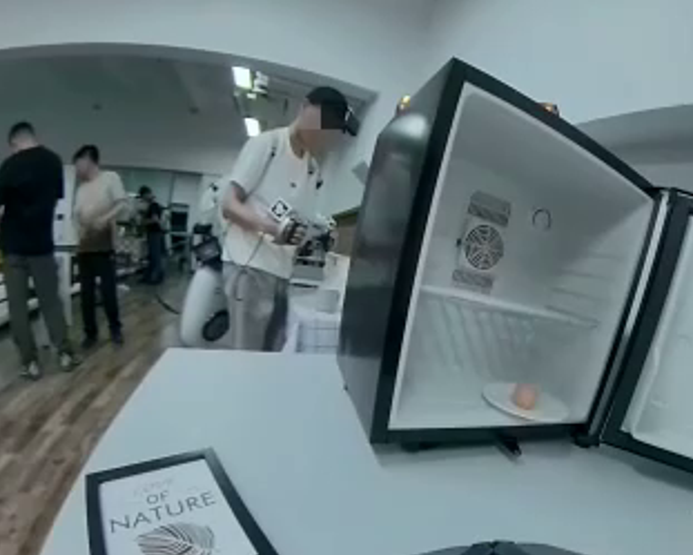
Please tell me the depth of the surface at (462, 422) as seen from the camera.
41.9 cm.
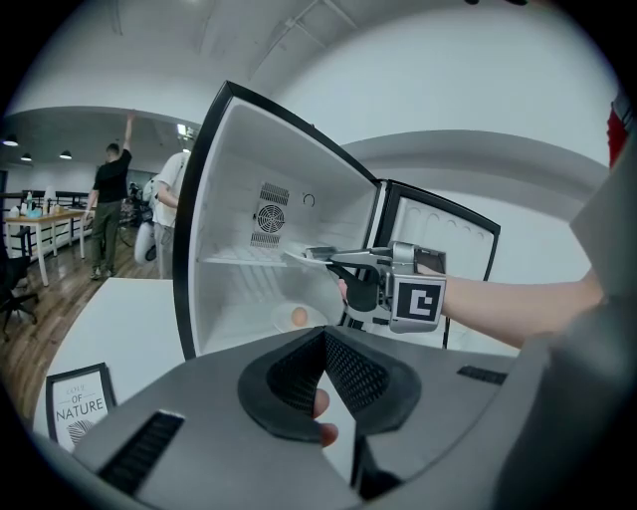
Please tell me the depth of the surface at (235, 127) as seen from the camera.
18.3 cm.
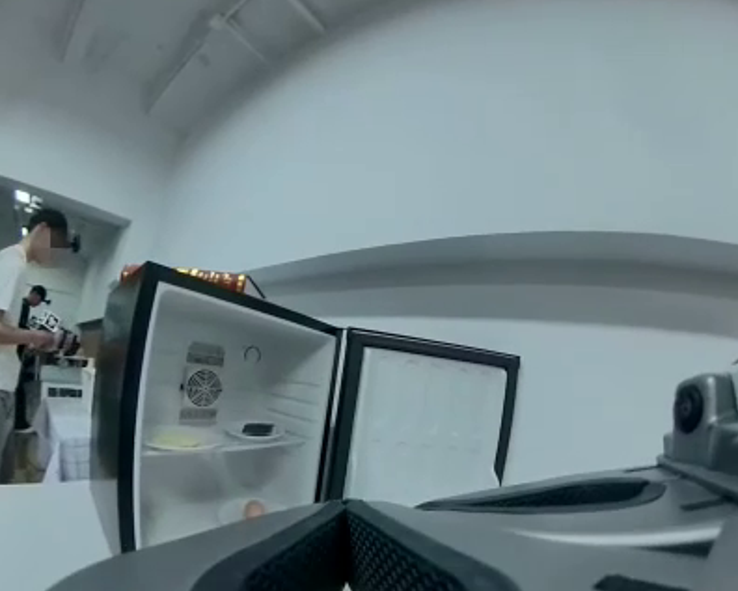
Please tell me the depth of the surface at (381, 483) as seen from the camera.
51.5 cm.
